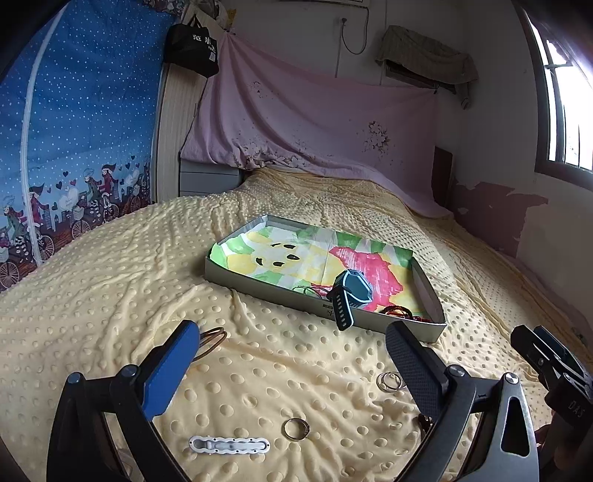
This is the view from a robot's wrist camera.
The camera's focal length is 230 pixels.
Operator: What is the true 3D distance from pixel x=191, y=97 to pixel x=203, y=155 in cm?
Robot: 45.5 cm
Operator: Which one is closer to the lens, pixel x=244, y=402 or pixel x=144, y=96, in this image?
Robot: pixel x=244, y=402
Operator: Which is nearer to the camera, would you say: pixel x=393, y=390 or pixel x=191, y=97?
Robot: pixel x=393, y=390
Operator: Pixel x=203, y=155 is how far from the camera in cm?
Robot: 119.1 cm
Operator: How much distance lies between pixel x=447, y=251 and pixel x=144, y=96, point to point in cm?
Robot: 153.5 cm
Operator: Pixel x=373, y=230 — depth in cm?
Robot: 65.9 cm
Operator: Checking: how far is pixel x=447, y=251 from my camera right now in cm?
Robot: 80.4 cm
